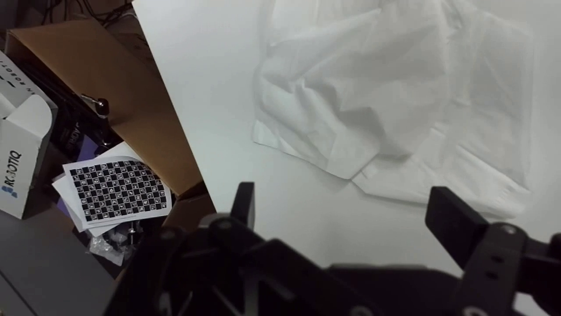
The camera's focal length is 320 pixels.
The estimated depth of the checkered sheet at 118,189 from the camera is 38.8 inches.
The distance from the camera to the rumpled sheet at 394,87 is 12.7 inches.
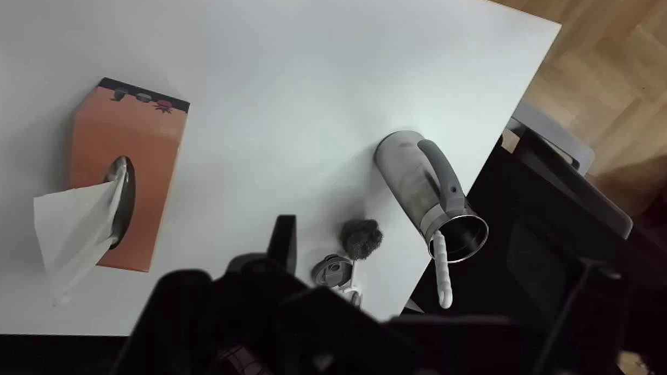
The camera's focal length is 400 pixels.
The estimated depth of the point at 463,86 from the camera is 26.3 inches.
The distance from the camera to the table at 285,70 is 23.3 inches.
